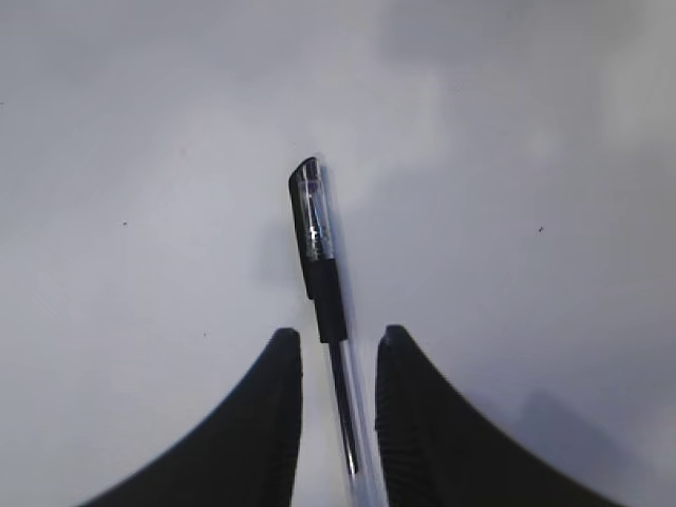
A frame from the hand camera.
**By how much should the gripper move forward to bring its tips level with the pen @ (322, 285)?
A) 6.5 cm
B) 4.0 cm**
A

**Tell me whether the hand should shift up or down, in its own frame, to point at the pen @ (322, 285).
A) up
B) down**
B

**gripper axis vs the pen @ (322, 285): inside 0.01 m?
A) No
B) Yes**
A

